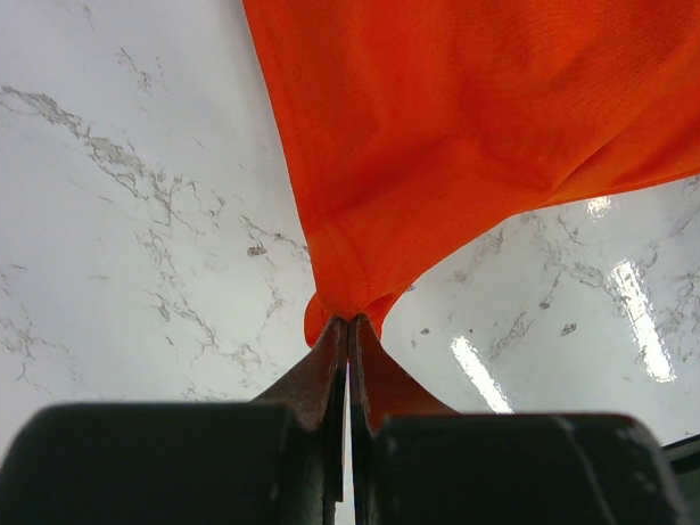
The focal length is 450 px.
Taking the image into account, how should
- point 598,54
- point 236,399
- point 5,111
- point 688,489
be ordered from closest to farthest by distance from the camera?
1. point 598,54
2. point 5,111
3. point 236,399
4. point 688,489

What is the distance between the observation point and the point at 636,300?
25.5cm

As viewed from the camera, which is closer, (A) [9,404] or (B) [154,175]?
(B) [154,175]

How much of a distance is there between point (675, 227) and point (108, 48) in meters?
0.29

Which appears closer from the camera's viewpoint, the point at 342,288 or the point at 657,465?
the point at 657,465

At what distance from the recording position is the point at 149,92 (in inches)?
8.06

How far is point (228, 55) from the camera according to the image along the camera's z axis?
19.7cm

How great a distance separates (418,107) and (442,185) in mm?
36

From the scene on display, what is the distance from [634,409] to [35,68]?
39.6cm

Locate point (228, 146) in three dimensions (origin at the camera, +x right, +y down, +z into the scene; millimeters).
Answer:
(-59, -56, 216)

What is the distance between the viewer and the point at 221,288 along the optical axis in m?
0.26

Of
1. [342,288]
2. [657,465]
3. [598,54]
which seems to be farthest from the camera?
[598,54]

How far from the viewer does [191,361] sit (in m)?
0.28

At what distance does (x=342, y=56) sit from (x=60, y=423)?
7.14 inches

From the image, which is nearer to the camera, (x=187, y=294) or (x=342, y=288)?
(x=342, y=288)

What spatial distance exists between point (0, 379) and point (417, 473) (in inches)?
14.14

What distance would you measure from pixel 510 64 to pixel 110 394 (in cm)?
30.8

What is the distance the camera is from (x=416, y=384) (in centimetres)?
8.8

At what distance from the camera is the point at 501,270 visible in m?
0.25

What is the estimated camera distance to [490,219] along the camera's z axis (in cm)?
20.6

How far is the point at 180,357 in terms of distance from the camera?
11.09 inches

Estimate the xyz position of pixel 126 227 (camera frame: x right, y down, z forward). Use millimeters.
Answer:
(-119, -19, 238)

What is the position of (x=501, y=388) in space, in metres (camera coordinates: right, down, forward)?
(0.099, 0.083, 0.290)
